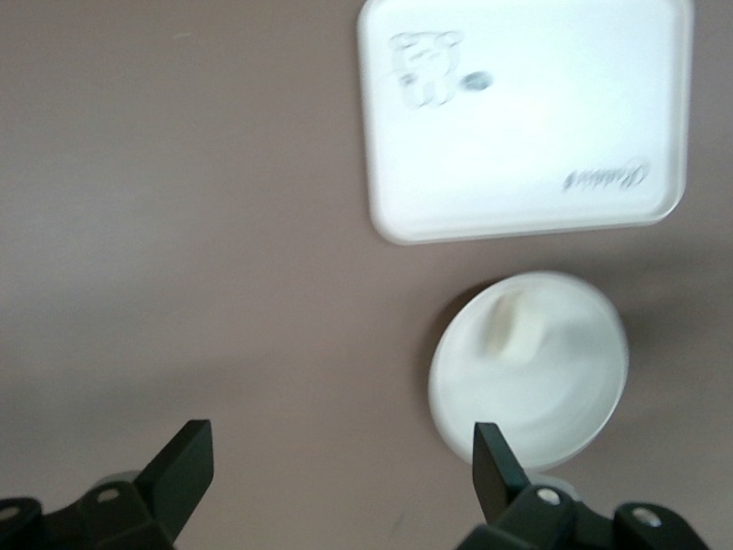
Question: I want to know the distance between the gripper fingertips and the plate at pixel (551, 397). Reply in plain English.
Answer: About 352 millimetres.

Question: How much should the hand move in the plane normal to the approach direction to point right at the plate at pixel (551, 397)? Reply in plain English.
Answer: The gripper should go 195 millimetres to the right and 82 millimetres down.

